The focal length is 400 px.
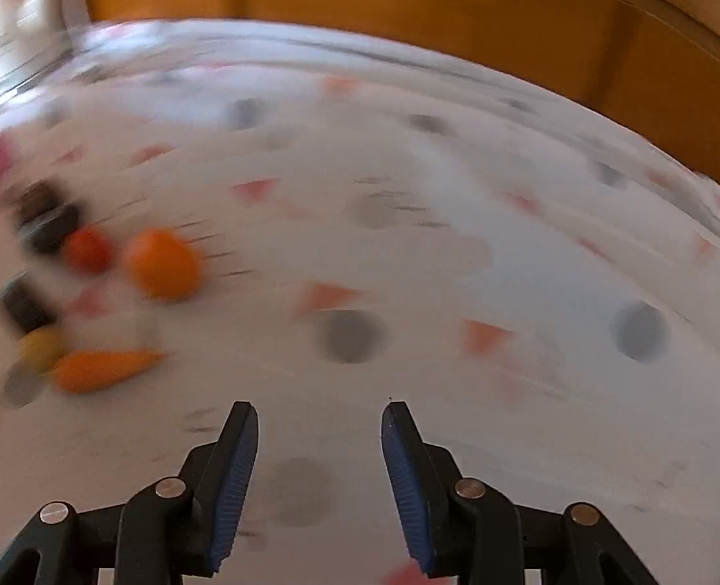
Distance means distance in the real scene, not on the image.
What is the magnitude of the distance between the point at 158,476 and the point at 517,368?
0.183 meters

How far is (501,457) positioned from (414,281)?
0.341ft

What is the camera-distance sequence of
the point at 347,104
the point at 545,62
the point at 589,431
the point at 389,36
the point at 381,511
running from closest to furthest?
the point at 381,511 < the point at 589,431 < the point at 347,104 < the point at 545,62 < the point at 389,36

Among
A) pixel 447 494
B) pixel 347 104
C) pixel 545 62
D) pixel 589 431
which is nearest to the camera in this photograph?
pixel 447 494

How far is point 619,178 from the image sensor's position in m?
0.236

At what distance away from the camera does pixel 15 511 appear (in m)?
0.119

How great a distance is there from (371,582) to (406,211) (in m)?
0.206

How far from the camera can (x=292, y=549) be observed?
0.458 ft

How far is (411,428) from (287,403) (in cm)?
9.0

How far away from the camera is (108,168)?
257 millimetres

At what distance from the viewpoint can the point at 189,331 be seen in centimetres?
19.1

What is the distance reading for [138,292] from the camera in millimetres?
200

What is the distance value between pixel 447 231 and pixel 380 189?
53 mm

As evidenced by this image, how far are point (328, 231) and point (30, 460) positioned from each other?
0.215 metres

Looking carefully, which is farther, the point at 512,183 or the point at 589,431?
the point at 512,183

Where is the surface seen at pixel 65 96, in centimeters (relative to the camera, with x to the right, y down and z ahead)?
(-29.2, -20.6, 28.4)

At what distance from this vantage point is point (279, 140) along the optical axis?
0.276 meters

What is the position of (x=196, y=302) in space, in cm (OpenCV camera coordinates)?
(-8.7, 0.5, 20.0)

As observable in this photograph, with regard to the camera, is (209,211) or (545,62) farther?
(545,62)

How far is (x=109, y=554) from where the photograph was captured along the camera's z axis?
0.182 ft

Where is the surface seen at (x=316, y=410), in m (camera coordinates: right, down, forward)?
(-0.019, 0.054, 0.175)

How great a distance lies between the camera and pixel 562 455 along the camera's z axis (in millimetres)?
168
